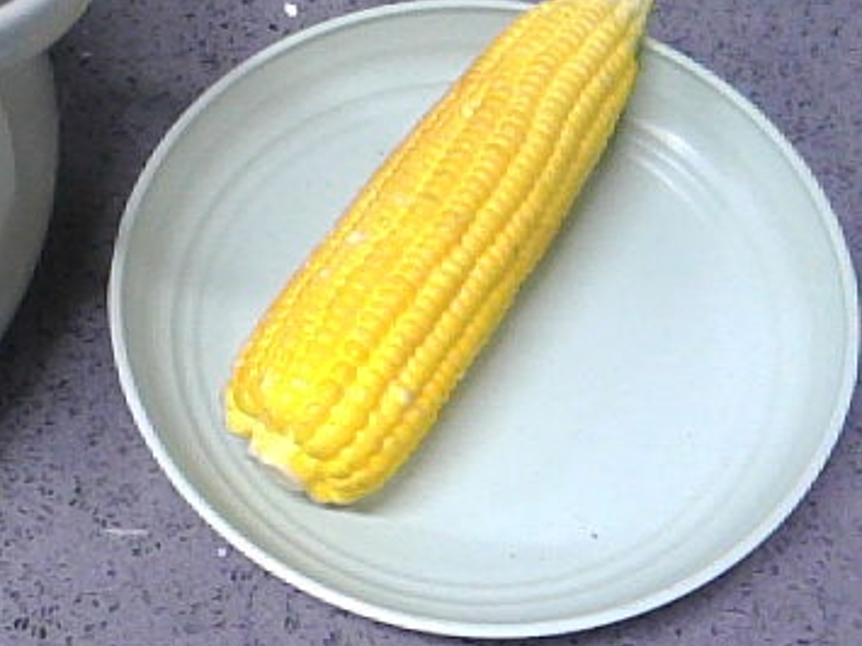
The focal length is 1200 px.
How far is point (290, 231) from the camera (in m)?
0.35
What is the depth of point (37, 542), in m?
0.32
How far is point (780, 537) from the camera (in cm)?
32.3
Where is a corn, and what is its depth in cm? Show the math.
Pixel: (350, 365)
Opposite edges: (384, 166), (533, 265)
Size in pixels = √((533 - 384)² + (265 - 166)²) = 179 px
True size ≈ 4.6 cm
Distance = focal length · true size / size in pixels = 1200 · 4.6 / 179 = 30.8 cm
